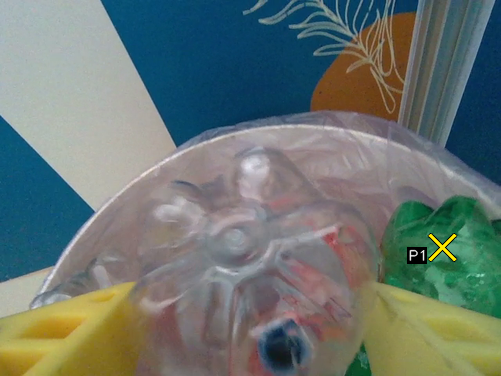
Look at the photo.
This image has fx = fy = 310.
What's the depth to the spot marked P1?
4 inches
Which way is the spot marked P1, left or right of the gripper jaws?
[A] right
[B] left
A
